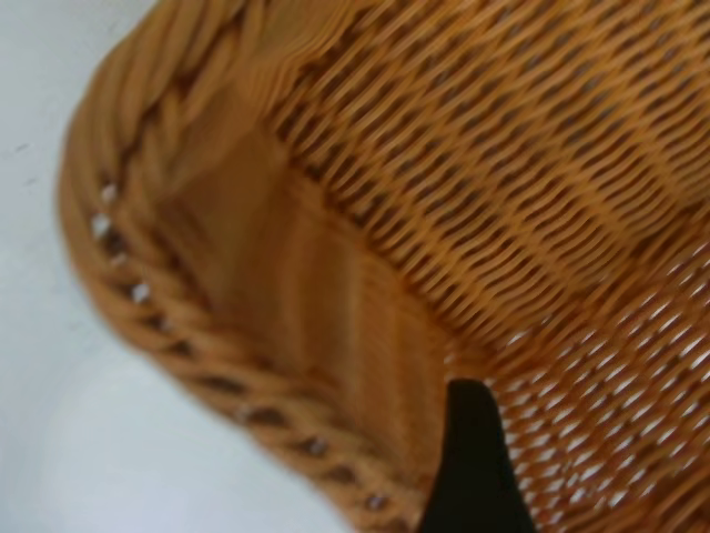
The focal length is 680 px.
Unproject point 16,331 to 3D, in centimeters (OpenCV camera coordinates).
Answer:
(-9.9, 1.7, 19.6)

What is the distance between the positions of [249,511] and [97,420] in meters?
0.066

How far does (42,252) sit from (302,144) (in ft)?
0.253

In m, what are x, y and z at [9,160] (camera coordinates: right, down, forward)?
(-0.090, -0.029, 0.176)

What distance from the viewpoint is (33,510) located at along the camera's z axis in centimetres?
22.6

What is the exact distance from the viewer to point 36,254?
18.8 cm

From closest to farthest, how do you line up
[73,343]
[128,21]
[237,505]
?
1. [128,21]
2. [73,343]
3. [237,505]

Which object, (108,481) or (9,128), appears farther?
(108,481)

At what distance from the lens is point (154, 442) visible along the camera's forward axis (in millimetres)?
224

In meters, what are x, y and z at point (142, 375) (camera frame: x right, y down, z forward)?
(-0.068, 0.032, 0.212)

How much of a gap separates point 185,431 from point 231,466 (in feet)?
0.074

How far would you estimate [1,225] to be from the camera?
18.2 centimetres

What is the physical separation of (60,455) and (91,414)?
0.73 inches

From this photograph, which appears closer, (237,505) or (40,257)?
(40,257)

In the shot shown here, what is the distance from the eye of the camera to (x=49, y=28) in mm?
165

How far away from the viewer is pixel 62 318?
0.198 metres

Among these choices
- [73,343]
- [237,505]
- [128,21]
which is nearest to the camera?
[128,21]

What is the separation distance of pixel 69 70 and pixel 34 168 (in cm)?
2.7

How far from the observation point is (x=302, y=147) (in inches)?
7.43

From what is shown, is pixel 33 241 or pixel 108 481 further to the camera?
pixel 108 481

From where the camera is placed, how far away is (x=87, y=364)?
0.677 ft

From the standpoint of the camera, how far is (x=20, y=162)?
176mm
